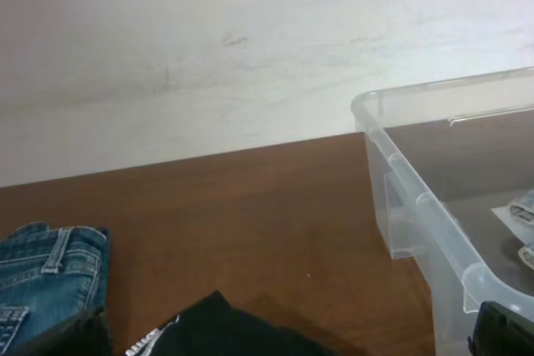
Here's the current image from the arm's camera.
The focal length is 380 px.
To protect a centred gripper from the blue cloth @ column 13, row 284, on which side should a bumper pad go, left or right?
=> Left
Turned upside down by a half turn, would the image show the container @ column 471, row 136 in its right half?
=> No
